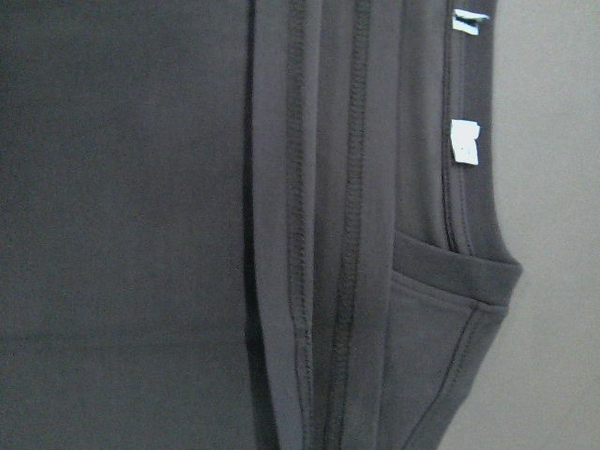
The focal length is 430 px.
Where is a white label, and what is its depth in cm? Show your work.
Position in the image: (463, 130)
Edges: (463, 163), (465, 120)
Size in the image = sqrt((465 - 463)**2 + (163 - 120)**2) = 43 px
Real size ~ 1.9 cm
Depth = focal length * real size / size in the image = 430 * 1.9 / 43 = 19.0 cm
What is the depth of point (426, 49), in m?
0.190
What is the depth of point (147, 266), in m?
0.171
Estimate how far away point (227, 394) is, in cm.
17.3
